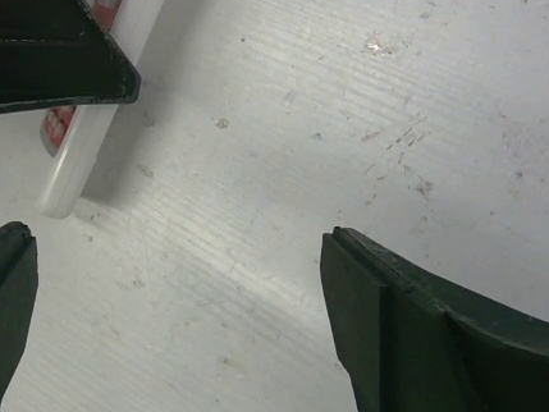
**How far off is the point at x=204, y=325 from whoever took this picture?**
Estimated at 26.2 centimetres.

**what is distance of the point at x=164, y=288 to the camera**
Around 26.5 centimetres.

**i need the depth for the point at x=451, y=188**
23.6 centimetres from the camera.

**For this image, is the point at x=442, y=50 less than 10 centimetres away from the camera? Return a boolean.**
False

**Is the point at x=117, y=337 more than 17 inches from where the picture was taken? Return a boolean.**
False

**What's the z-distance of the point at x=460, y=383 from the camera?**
The depth is 8.4 centimetres.

